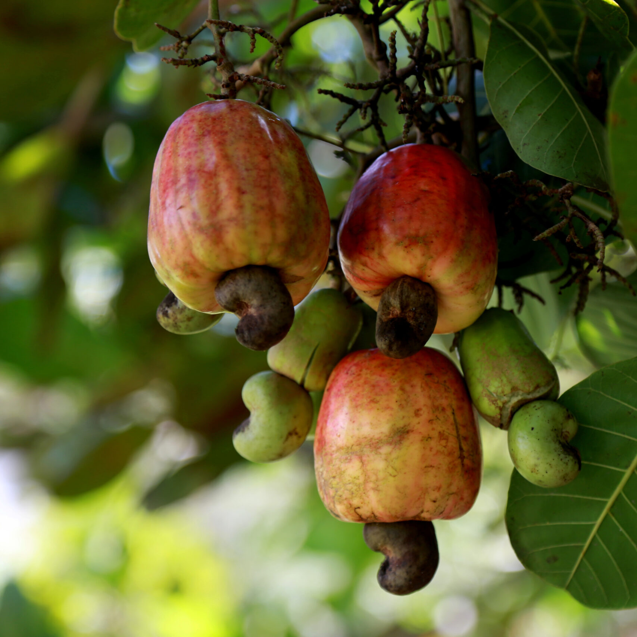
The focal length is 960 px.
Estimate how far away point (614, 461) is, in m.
0.392
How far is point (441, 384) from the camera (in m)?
0.379
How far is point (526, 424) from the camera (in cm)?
36.4
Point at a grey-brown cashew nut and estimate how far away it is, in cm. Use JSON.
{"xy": [404, 554], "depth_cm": 37.1}
